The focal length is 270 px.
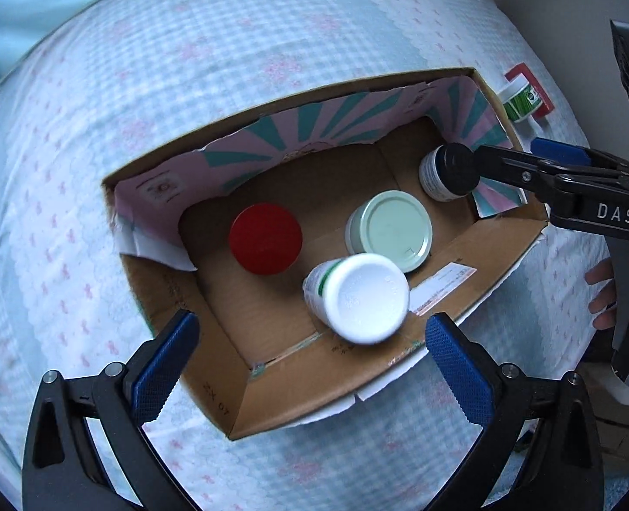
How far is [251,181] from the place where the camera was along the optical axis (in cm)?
22.5

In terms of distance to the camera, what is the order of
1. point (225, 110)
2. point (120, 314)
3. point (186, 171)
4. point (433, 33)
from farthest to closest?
point (433, 33)
point (225, 110)
point (120, 314)
point (186, 171)

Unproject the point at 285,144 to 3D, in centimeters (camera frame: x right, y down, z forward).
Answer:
(-2.2, -8.4, 19.2)

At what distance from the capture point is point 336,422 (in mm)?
234

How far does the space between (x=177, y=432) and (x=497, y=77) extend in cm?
66.9

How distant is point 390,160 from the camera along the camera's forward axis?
0.253 m

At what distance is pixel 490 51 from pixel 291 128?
1.516 ft

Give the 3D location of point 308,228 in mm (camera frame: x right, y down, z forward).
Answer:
(-5, -24, 236)

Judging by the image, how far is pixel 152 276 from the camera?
141mm

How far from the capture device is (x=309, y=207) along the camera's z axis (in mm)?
236

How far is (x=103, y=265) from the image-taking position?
201mm

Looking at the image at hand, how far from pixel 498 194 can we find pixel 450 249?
0.081 m

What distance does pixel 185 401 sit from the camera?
211mm

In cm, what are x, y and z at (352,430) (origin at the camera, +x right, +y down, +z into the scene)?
(4.0, 18.4, 23.6)

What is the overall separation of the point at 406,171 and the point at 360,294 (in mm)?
175

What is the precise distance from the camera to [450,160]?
0.218 metres

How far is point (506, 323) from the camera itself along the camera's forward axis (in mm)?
279

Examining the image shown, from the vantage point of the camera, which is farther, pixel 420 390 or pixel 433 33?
pixel 433 33

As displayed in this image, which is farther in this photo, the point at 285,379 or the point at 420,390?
the point at 420,390

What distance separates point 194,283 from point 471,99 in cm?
30.4

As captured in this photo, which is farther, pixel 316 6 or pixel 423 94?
pixel 316 6

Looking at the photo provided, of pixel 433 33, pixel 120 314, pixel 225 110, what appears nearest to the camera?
pixel 120 314

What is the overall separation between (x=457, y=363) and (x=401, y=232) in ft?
0.483
